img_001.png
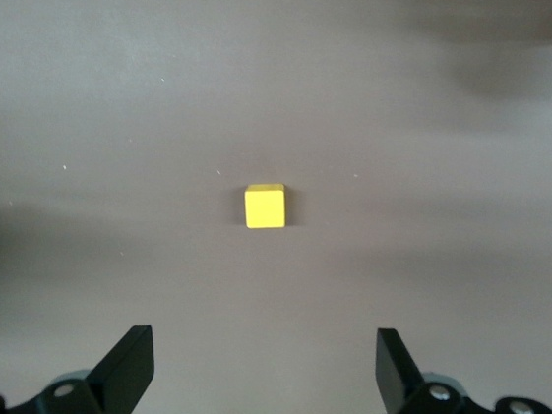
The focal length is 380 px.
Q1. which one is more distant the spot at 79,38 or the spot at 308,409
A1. the spot at 308,409

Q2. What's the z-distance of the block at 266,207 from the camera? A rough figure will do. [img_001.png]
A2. about 493 mm

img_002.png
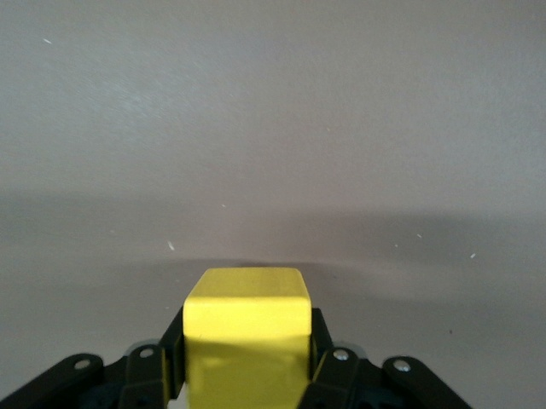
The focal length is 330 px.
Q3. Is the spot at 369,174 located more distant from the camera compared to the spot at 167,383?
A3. yes

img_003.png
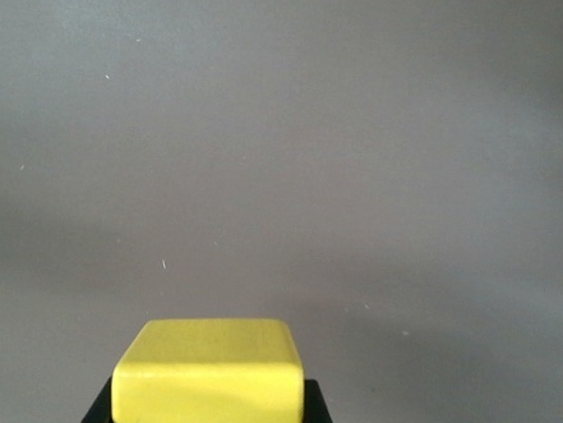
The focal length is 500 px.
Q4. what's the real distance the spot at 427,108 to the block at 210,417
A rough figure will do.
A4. about 284 mm

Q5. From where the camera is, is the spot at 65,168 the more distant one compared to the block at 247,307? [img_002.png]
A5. yes

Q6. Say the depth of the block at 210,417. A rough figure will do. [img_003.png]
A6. about 128 mm

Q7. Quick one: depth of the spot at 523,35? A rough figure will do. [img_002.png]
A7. about 185 mm

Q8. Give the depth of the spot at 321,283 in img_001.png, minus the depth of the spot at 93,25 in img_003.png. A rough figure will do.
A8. 228 mm

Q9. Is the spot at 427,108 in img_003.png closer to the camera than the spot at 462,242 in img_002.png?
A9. no

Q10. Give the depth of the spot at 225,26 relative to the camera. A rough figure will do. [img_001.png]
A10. about 489 mm

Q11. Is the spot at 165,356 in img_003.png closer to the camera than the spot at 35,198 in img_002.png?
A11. yes

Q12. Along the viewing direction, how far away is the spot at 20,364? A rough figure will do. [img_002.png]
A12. about 227 mm

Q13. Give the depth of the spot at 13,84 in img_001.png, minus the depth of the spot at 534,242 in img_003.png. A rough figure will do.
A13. 159 mm

